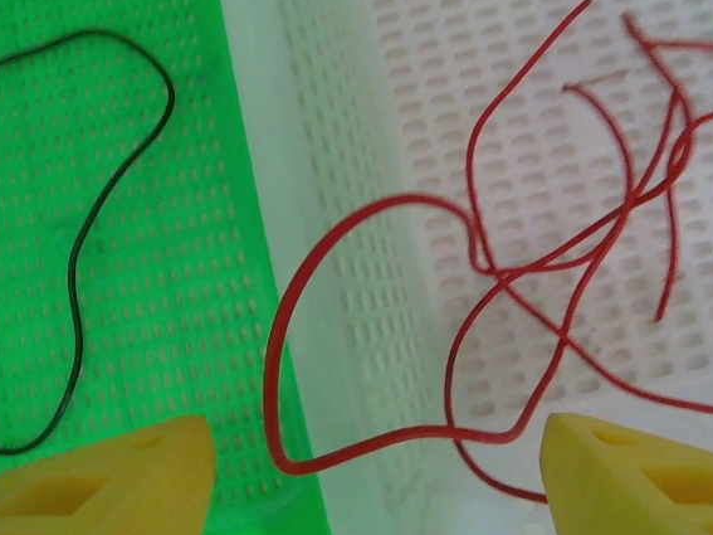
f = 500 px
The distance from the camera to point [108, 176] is 0.246 meters.
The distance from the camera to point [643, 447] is 0.074 meters.
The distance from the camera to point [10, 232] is 0.249 meters.
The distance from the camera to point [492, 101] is 0.227 meters.
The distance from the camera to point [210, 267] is 0.237 meters.
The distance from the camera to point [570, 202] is 0.219 meters.
